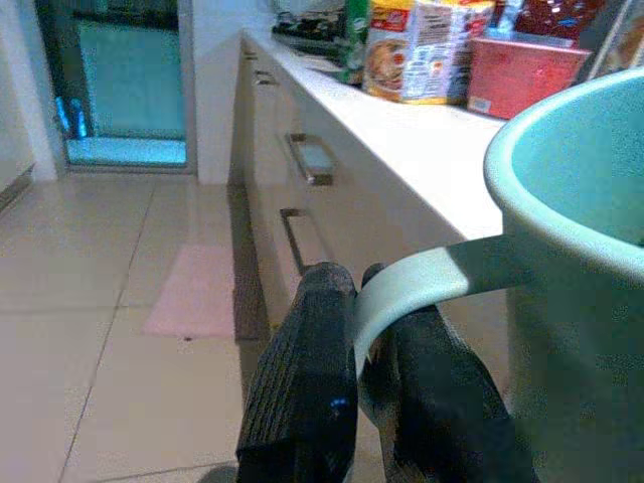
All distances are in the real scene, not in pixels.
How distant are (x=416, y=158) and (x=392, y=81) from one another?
255 mm

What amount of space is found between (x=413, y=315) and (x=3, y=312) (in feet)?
4.816

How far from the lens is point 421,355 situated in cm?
6.4

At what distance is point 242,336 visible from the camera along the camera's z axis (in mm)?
1214

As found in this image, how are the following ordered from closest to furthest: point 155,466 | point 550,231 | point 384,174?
point 550,231
point 384,174
point 155,466

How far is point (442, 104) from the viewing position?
0.556 metres

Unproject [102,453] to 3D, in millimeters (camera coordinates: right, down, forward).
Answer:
(-484, 457, 875)

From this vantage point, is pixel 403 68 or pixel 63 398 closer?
pixel 403 68

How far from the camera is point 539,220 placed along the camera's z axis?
0.060 meters

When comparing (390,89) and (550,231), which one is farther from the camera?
(390,89)

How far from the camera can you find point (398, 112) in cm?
47.1

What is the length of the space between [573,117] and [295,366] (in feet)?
0.270

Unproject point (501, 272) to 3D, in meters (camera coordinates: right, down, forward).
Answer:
(0.030, 0.005, 0.071)

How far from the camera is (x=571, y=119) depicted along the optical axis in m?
0.092

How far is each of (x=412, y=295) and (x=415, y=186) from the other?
0.192m

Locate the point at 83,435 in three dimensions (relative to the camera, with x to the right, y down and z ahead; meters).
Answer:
(-0.543, 0.432, 0.904)

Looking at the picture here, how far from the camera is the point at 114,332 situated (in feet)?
3.824

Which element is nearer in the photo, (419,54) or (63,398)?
(419,54)

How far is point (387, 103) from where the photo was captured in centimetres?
52.1

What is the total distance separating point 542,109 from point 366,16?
0.535 m

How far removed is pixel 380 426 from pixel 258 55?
46.17 inches

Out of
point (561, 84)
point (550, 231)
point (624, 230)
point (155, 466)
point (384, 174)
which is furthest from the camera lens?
point (155, 466)

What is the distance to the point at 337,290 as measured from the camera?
7.5 cm
